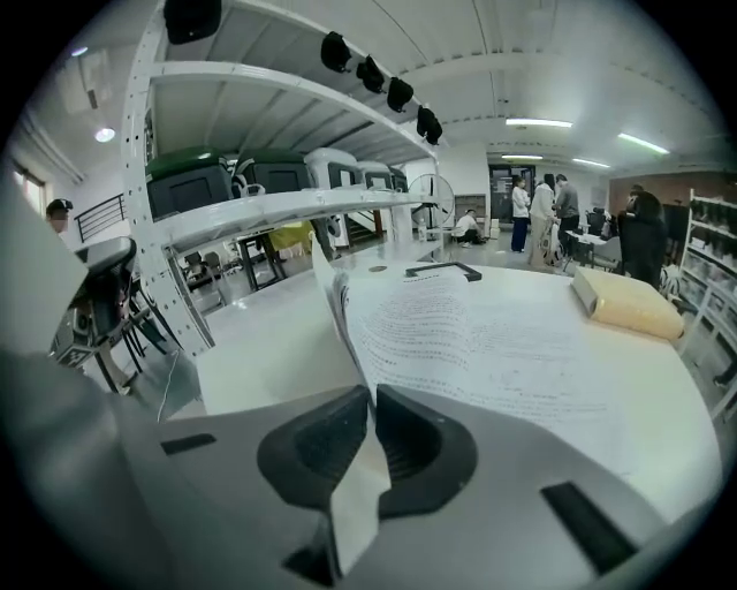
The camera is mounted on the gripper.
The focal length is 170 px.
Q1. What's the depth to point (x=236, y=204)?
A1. Estimated at 30.7 centimeters.

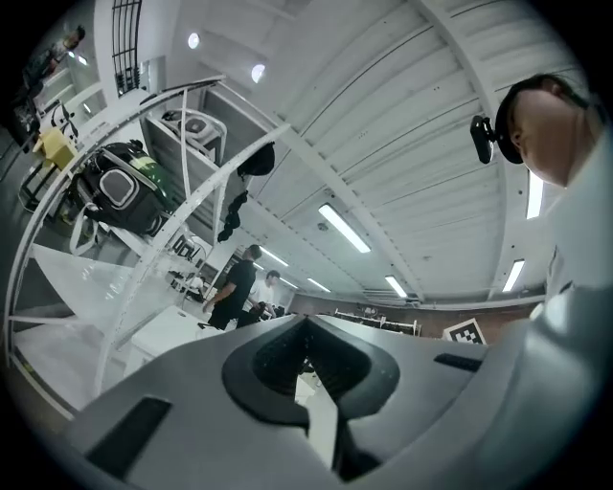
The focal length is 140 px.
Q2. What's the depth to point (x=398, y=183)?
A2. Estimated at 158.8 centimeters.

